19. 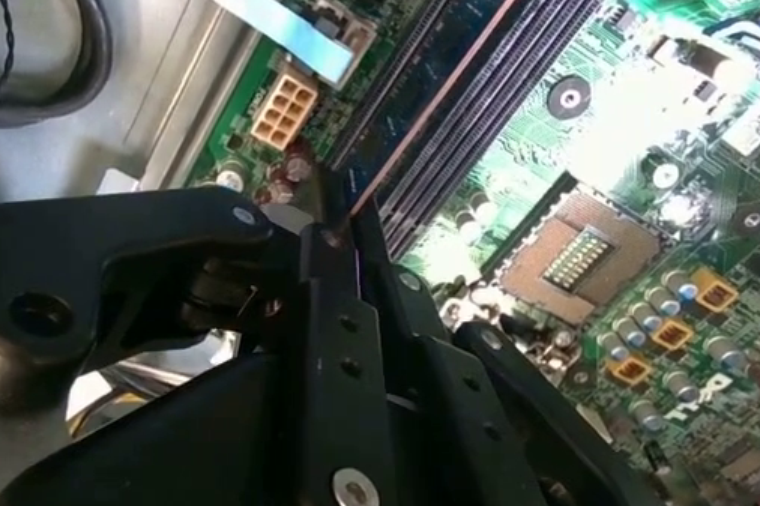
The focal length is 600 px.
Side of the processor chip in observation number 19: right.
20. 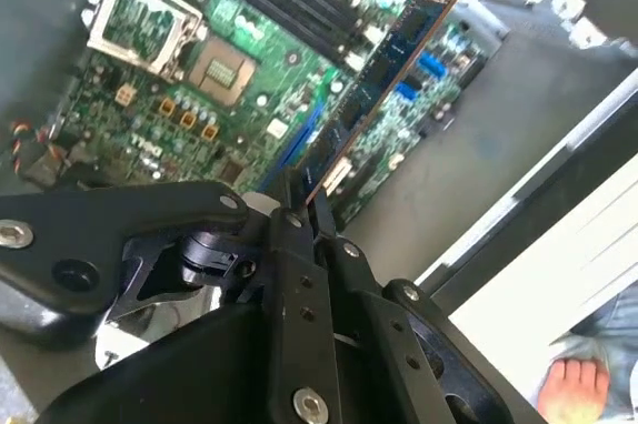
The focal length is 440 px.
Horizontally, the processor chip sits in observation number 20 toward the left.
